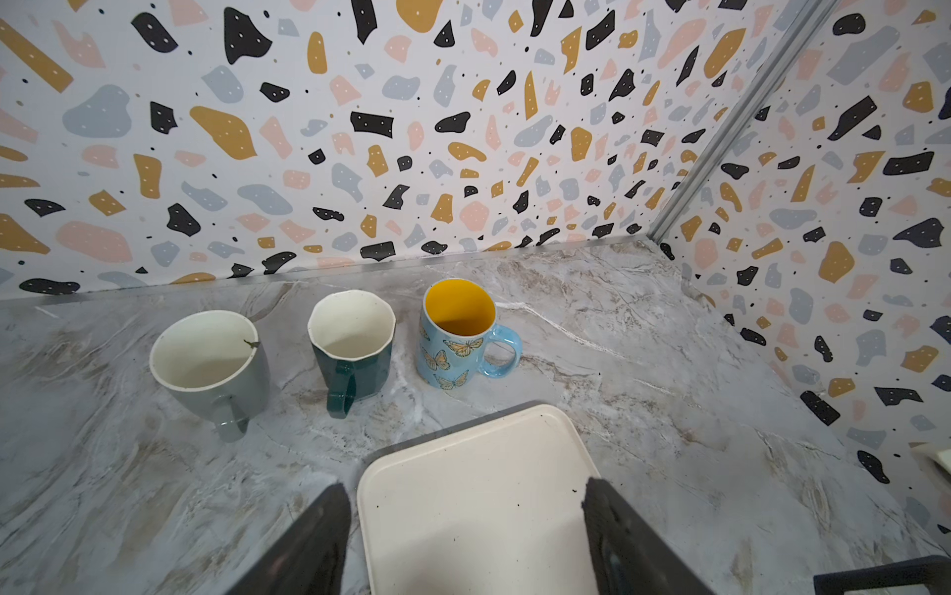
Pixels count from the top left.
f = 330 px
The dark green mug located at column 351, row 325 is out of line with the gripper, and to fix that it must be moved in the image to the right.
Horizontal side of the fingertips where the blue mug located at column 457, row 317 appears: left
